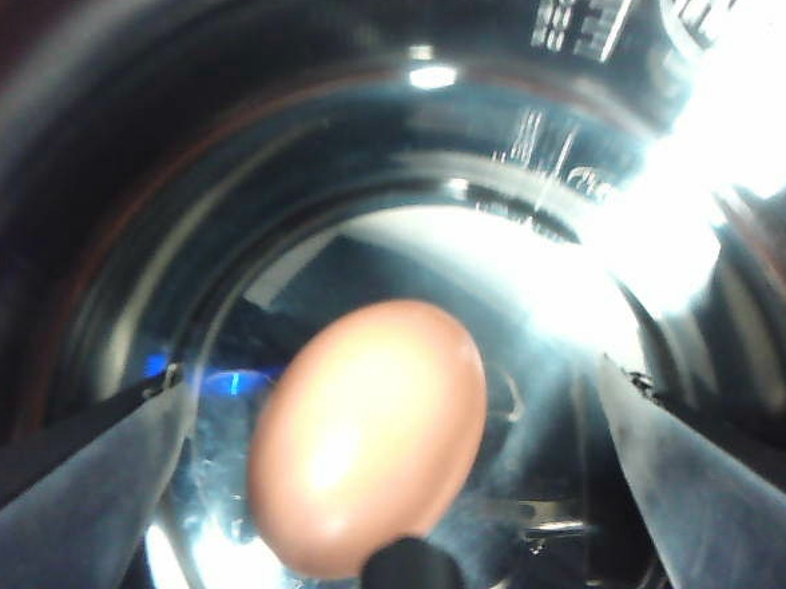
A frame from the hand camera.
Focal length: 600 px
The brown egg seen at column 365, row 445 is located 0.031m from the end effector's fingertips.
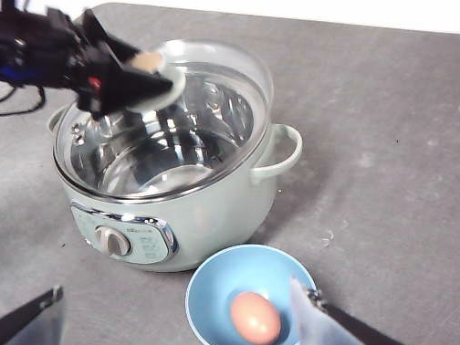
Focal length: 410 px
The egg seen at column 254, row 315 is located 0.266m from the end effector's fingertips.
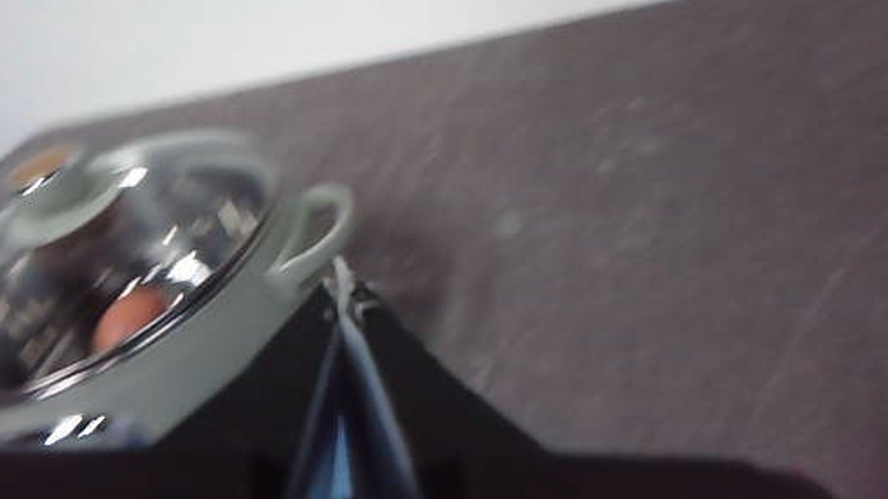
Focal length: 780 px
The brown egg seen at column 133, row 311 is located 0.366m from the end effector's fingertips.
